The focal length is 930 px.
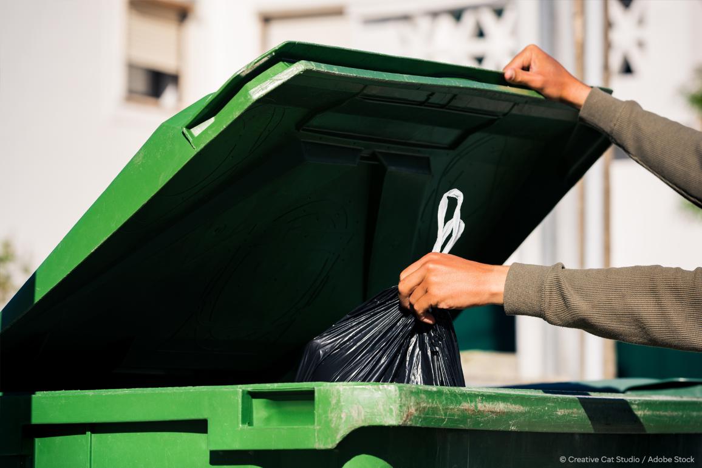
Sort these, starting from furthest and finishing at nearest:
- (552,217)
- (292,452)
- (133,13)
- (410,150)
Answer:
(133,13) → (552,217) → (410,150) → (292,452)

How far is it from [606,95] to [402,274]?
0.82 metres

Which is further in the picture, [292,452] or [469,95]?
[469,95]

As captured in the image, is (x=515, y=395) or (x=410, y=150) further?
(x=410, y=150)

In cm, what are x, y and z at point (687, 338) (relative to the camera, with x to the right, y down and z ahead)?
(71, 22, 198)

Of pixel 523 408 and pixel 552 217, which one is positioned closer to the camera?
pixel 523 408

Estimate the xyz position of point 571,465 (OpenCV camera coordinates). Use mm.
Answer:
(527, 553, 2232)

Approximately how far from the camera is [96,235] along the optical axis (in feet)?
7.61

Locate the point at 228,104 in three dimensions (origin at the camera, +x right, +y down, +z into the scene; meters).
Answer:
(-0.29, -0.30, 2.19)

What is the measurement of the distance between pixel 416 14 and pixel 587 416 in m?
9.96

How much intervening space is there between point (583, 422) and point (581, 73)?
278 inches

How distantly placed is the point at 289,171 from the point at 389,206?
44 cm

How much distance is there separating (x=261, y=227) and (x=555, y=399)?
1.07m

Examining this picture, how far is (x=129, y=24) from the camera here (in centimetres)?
1116

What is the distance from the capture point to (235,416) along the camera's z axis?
1.96m

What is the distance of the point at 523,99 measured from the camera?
258cm

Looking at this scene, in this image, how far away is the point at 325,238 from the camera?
298 centimetres

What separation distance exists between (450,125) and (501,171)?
419mm

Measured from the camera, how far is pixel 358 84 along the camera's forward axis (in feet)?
7.39

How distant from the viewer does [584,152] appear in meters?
3.01

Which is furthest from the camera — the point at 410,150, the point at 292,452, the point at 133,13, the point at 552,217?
the point at 133,13

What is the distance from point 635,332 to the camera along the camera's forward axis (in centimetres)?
202

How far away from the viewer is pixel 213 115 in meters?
2.23
